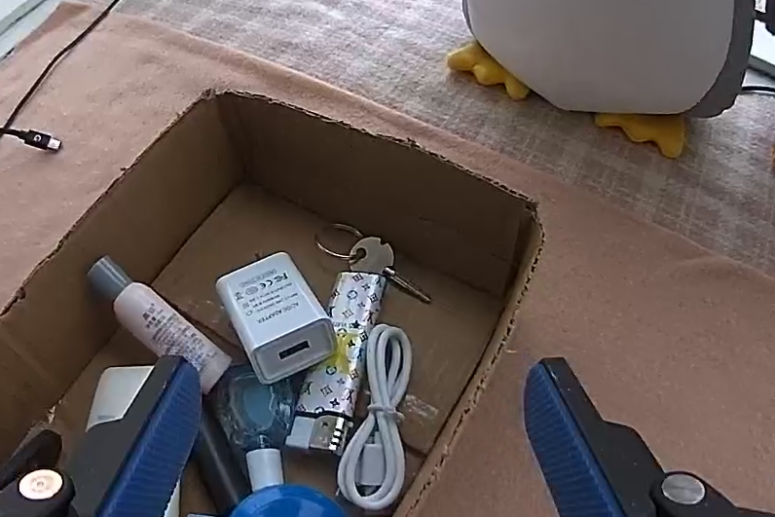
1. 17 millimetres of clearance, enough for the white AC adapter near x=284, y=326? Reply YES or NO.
NO.
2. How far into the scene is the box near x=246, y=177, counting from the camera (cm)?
31.3 centimetres.
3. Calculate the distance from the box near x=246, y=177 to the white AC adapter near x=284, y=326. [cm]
11.2 centimetres.
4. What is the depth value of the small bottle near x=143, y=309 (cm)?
23.4 centimetres.
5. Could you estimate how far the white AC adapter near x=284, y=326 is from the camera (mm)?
224 millimetres.
